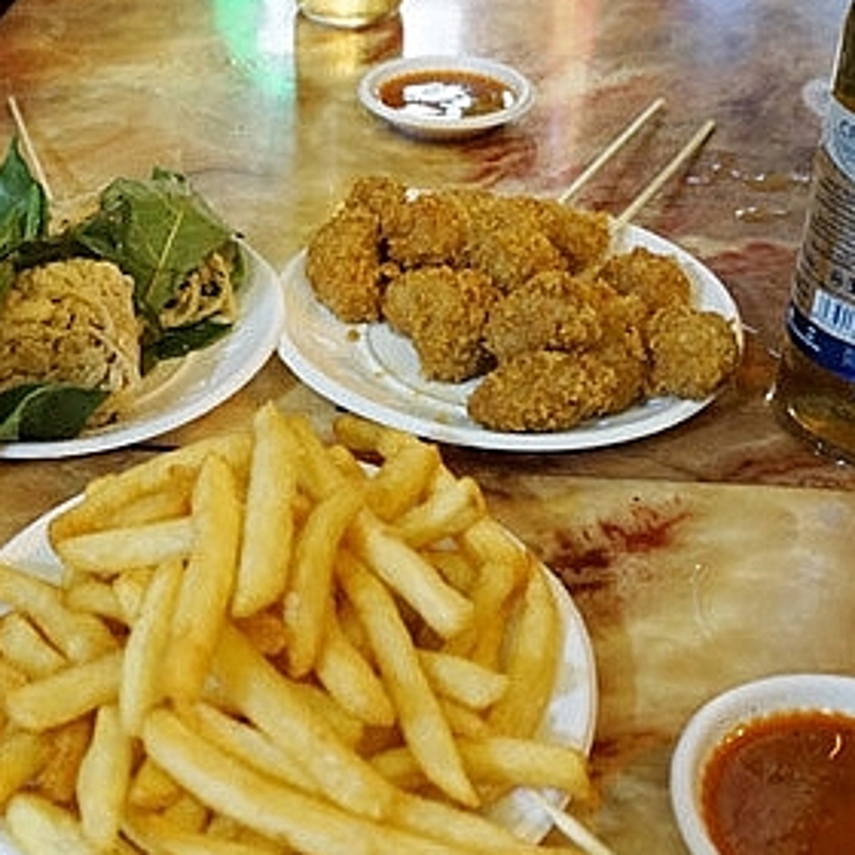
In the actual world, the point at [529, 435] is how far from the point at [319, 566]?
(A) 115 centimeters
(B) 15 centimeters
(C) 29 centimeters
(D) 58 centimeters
B
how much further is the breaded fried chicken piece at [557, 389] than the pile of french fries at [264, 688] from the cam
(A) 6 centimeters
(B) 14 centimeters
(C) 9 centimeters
B
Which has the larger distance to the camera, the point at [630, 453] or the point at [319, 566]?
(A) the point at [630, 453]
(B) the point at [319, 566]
A
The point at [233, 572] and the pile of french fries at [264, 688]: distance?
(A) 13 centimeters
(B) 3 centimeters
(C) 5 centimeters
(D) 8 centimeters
B
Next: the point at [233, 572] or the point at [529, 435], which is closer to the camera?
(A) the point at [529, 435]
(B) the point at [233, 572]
B
